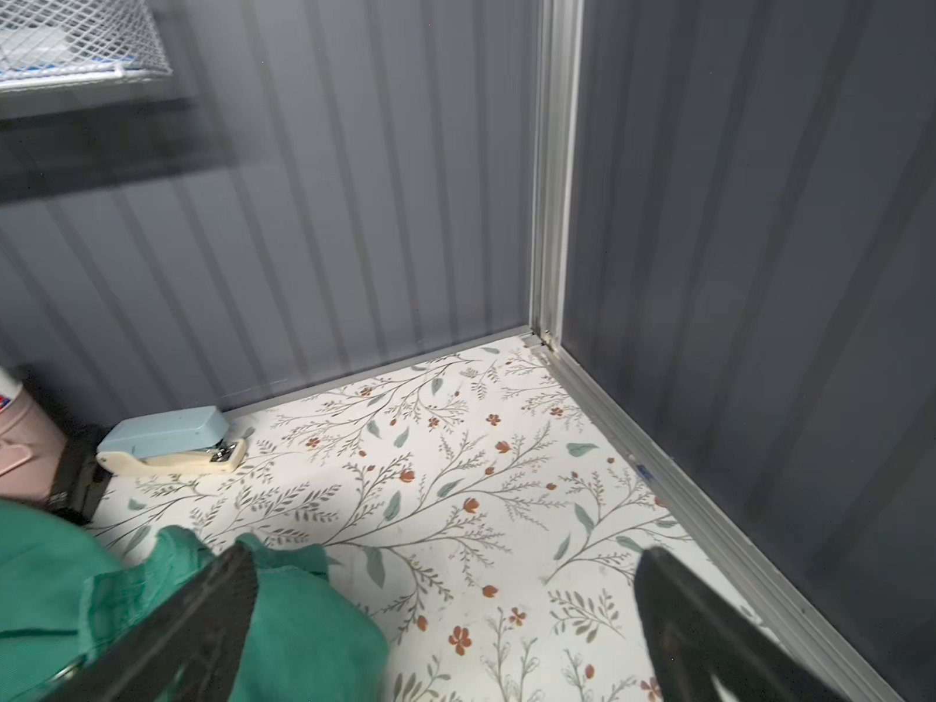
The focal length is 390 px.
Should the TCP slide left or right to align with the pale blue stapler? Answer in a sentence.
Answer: The answer is left.
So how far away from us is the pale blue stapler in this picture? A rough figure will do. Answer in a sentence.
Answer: Its depth is about 417 mm.
